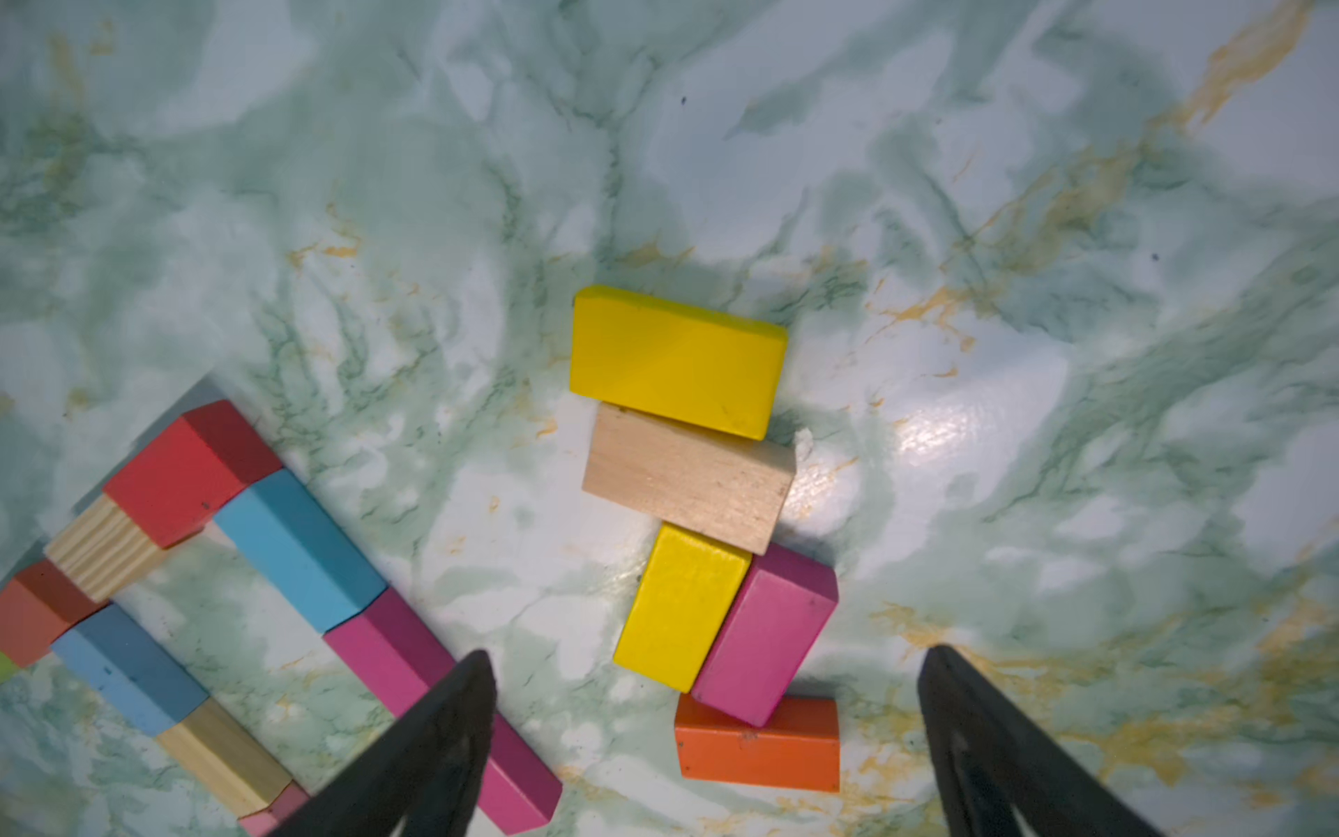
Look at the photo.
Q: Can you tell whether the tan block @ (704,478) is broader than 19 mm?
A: Yes
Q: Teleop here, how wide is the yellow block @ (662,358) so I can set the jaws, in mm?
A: Maybe 29 mm.
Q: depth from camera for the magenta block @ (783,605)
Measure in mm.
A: I'd say 148 mm.
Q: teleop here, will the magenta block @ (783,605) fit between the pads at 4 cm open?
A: Yes
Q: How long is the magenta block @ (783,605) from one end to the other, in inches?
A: About 2.4 in, I think.
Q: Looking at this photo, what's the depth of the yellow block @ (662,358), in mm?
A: 127 mm or so.
